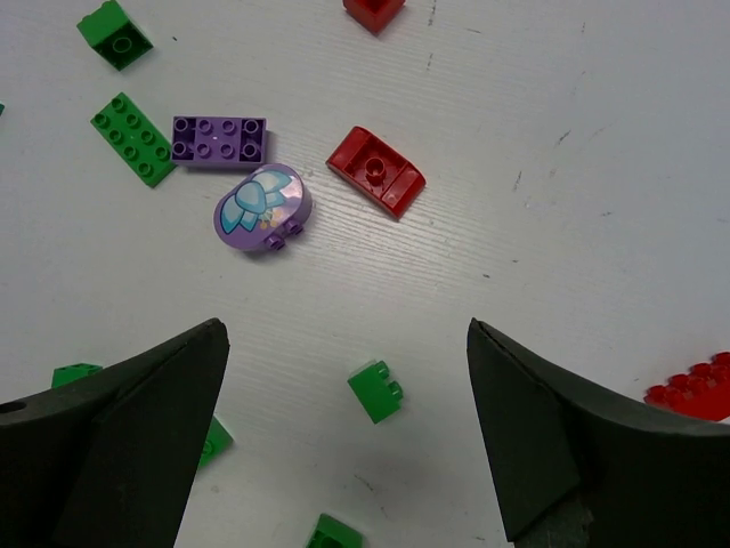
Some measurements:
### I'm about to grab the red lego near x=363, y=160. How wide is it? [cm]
3.3 cm

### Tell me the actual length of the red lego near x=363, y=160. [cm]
6.0 cm

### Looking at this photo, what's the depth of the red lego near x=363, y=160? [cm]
29.5 cm

